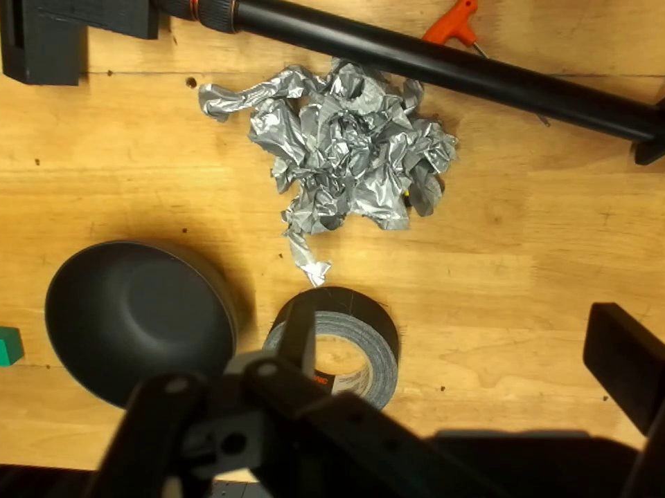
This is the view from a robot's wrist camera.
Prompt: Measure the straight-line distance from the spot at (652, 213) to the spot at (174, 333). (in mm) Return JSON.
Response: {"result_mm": 457}

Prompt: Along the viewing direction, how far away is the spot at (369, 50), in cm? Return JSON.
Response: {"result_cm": 36.3}

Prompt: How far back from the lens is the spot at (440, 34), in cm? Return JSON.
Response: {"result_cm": 37.5}

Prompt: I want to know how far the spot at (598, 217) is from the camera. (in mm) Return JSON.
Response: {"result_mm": 423}

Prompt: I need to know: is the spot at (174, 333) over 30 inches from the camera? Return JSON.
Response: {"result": false}

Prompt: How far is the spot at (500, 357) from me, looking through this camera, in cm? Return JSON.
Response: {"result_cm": 48.9}

